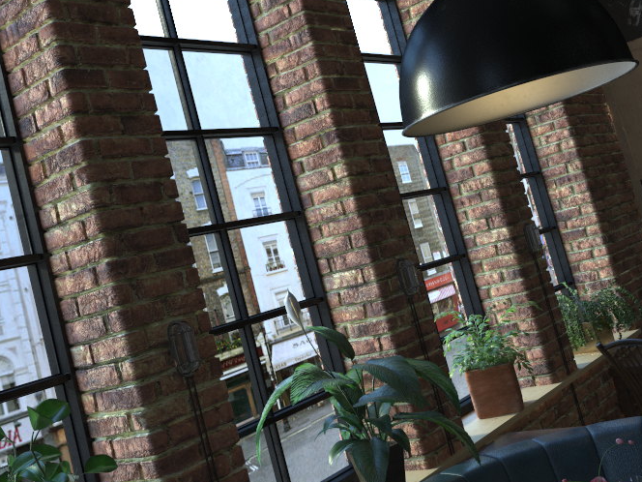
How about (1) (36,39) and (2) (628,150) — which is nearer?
(1) (36,39)

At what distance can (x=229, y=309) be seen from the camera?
9.63 ft

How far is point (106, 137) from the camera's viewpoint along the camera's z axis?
7.52 feet

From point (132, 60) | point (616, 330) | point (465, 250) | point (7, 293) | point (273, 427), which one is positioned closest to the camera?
point (7, 293)

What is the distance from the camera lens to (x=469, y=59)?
5.77 feet

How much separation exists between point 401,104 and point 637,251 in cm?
401

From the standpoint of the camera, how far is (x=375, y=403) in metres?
2.93

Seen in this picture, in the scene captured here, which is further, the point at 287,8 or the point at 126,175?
the point at 287,8

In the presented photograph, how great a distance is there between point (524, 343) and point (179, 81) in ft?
7.11

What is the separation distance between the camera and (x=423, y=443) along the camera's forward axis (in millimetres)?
3159

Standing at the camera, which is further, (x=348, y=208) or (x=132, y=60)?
(x=348, y=208)

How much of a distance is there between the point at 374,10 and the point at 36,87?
7.66 ft

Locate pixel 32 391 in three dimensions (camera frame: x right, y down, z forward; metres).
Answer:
(-0.76, 0.40, 2.22)

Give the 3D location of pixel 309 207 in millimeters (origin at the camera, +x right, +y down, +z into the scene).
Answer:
(-44, -130, 3306)

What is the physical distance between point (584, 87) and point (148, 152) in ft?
3.82

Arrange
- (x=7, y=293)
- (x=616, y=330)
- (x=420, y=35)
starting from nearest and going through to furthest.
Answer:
(x=420, y=35) → (x=7, y=293) → (x=616, y=330)

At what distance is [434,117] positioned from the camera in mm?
2174

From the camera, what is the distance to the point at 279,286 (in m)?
3.18

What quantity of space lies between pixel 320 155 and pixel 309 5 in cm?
58

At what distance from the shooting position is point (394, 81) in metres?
4.22

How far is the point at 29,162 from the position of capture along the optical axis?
7.67 feet

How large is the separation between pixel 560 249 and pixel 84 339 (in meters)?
3.64

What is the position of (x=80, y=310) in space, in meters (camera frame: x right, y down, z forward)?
(-0.65, 0.19, 2.28)
